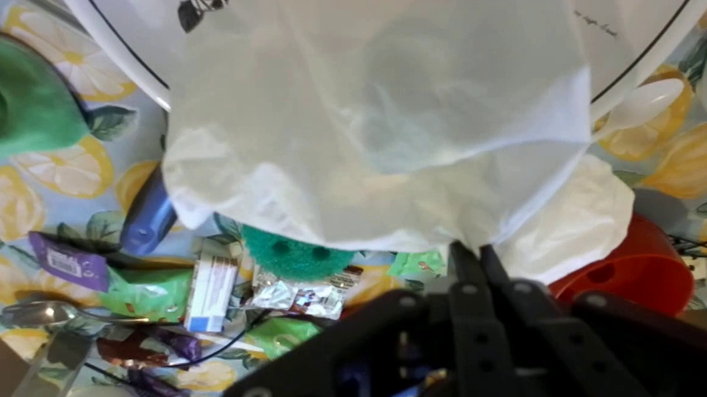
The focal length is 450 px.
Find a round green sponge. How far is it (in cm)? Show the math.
Pixel: (299, 260)
Opposite edges: (248, 248), (341, 270)
Span in pixels = √((341 − 248)² + (270 − 248)²) = 96 px
Actual span ≈ 8.0 cm
Distance from the camera = focal length × actual span / span in pixels = 450 × 8.0 / 96 = 37.5 cm
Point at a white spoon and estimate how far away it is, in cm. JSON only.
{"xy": [651, 96], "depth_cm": 32.6}
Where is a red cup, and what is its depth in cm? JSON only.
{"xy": [643, 273], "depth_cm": 42.6}
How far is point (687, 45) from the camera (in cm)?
30.5
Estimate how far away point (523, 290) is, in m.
0.126
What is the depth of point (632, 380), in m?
0.084
